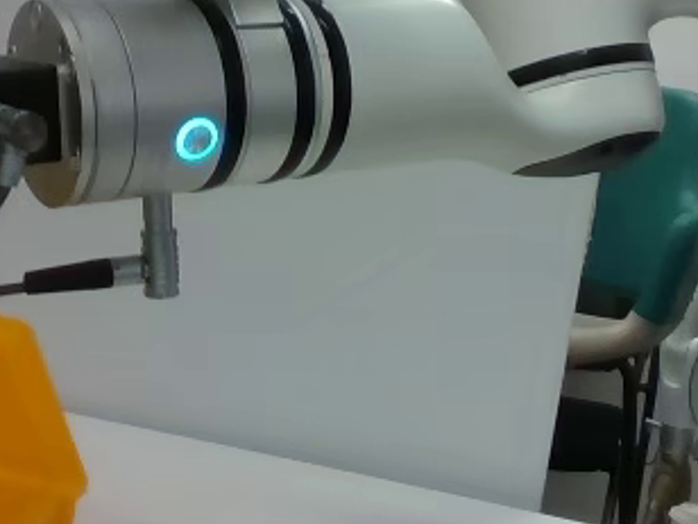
Operator: Which is farther from the spot the photo was taken from, the spot at 692,162 or the spot at 556,225?
Robot: the spot at 692,162
Operator: Quick one: depth of the spot at 252,484?
Robot: 0.796 m
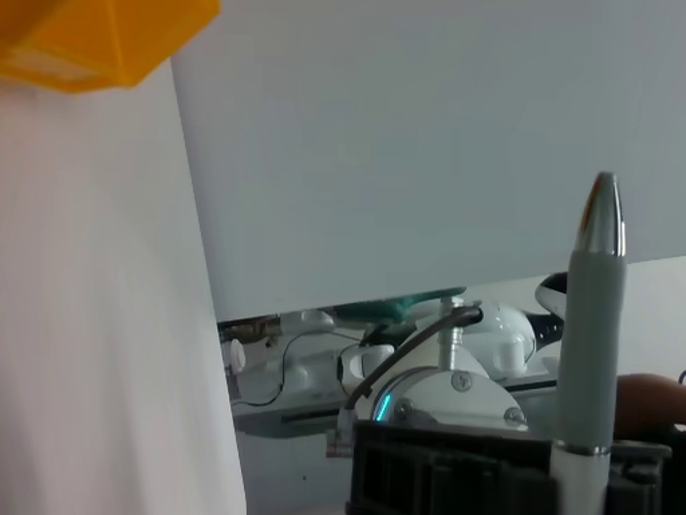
Operator: Which is farther from the spot the photo was taken from, the spot at 283,317 or the spot at 252,514?
Robot: the spot at 283,317
Operator: Quick one: depth of the spot at 373,26?
Robot: 0.776 m
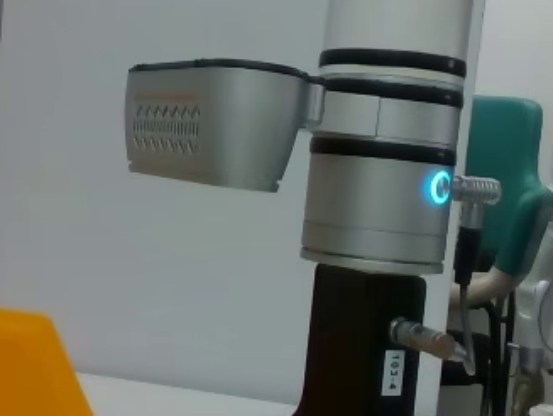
Operator: Which is farther from the spot the photo was taken from, the spot at 352,213 or the spot at 281,198?
Robot: the spot at 281,198
Operator: Quick one: depth of the spot at 132,340?
Robot: 0.883 m
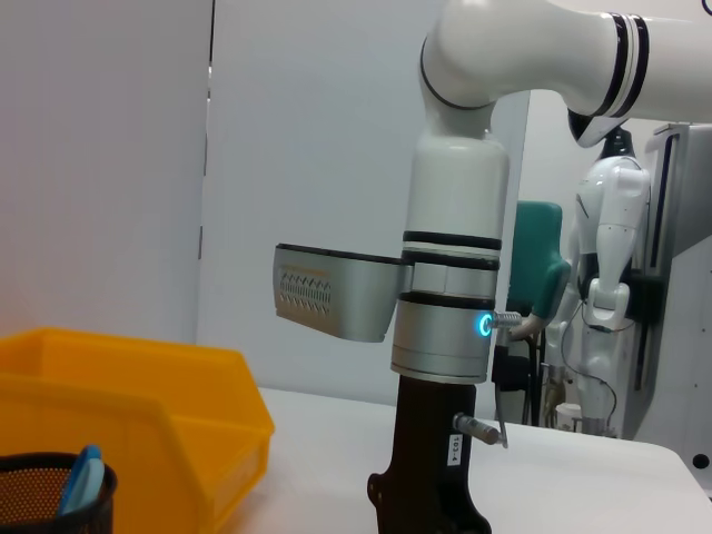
Operator: Which is farther from the spot the photo was taken from, the spot at 634,210 or the spot at 193,319?
Robot: the spot at 634,210
Operator: Quick one: depth of the spot at 545,314?
Robot: 1.580 m
